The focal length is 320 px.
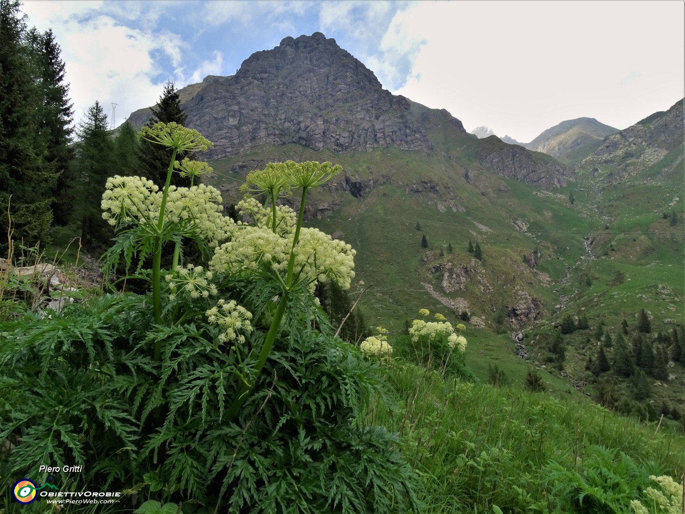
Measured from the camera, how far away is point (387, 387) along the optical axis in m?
3.71

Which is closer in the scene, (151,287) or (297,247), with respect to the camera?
(297,247)

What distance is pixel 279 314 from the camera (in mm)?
2980

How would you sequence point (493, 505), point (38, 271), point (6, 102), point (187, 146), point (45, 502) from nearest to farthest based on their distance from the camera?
point (45, 502), point (493, 505), point (187, 146), point (38, 271), point (6, 102)

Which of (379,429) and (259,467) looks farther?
(379,429)

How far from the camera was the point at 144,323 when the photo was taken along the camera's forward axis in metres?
3.39

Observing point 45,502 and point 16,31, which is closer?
point 45,502

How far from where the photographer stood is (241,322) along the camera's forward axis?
10.0 feet

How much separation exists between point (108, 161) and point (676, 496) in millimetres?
61282

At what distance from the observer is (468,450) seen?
4.75m

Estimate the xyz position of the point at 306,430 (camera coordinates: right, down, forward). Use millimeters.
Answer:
(-373, 1776, 3324)

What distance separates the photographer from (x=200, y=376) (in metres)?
2.83

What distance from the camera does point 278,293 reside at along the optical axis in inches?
121

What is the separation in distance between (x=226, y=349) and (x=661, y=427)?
12481 millimetres

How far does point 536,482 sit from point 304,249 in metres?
4.39

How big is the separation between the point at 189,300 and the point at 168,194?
1.22 meters

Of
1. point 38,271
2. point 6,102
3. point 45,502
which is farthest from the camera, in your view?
point 6,102

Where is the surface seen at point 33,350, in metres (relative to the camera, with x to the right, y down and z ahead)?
(-2.76, 0.84, 2.90)

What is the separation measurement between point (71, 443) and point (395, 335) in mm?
12311

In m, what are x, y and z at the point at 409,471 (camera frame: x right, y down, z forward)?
(0.66, 2.12, 3.21)

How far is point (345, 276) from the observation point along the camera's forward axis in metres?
3.43

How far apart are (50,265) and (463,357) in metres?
13.9

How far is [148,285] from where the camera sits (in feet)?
15.2
